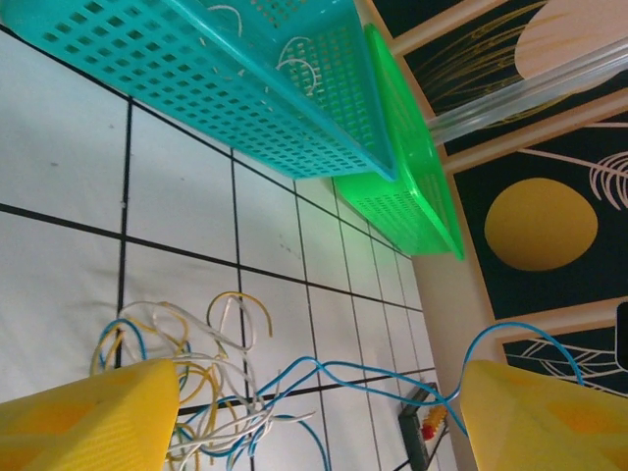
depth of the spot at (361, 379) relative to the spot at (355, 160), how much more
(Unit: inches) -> About 2.9 in
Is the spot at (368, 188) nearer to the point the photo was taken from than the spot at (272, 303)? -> No
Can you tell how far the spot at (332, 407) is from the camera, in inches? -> About 14.3 in
